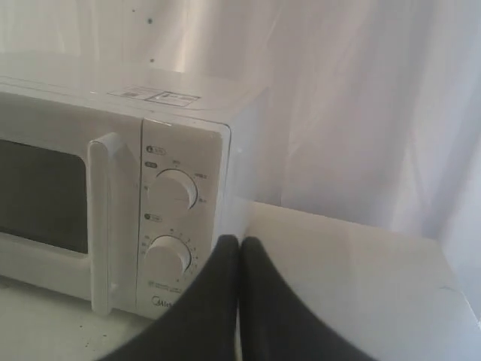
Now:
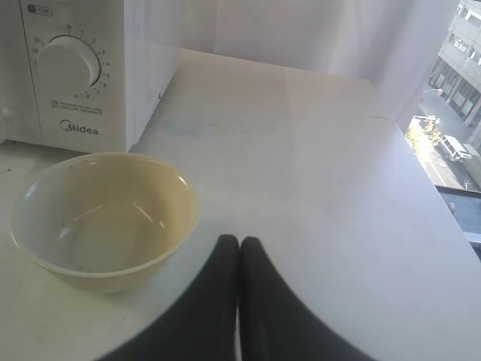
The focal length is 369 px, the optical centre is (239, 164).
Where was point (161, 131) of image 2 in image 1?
hidden
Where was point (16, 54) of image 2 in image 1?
[129, 246]
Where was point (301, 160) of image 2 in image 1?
[366, 340]
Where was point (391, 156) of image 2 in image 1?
[461, 339]
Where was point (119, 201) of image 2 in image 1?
out of view
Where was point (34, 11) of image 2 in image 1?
[148, 218]
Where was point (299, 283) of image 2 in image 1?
out of view
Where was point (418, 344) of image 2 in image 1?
out of view
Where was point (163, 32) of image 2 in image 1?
[240, 210]
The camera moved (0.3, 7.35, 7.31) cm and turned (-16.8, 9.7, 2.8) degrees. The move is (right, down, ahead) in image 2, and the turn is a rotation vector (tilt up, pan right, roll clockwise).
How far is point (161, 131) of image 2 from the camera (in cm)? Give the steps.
In image 1: hidden, so can't triangulate
Estimated depth ≈ 47.7 cm
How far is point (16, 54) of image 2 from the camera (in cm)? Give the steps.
In image 1: (129, 246)
Lens distortion: small
Corrected for the turn = (129, 246) rotated by (16.8, -9.7, -2.8) degrees = (62, 145)
Parallax in y = 145 − 54 = 91 px
Pixels from centre = 145 − 164 = -19 px
Depth = (focal length × move down − pixels from centre × move ahead) / parallax = (369 × 7.35 − (-19) × 7.31) / 91 = (2712.15 − (-138.89)) / 91 = 2851.04 / 91 = 31.3 cm
